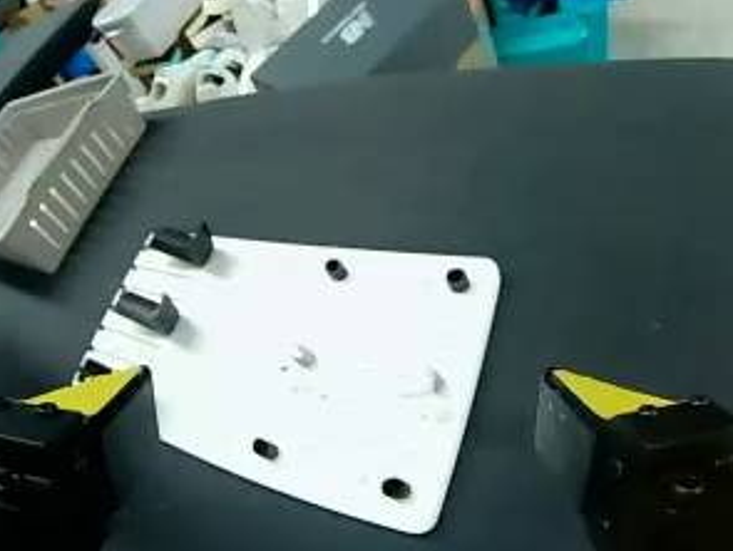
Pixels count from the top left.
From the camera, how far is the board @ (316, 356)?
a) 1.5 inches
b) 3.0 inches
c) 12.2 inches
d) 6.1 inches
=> c)
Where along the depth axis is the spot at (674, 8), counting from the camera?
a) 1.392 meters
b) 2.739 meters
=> a)
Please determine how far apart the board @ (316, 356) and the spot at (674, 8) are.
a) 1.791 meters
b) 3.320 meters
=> a)
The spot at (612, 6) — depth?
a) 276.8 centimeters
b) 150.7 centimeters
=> b)
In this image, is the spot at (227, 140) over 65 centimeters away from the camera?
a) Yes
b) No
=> b)
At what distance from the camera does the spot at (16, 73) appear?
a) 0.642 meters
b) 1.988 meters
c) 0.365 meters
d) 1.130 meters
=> d)
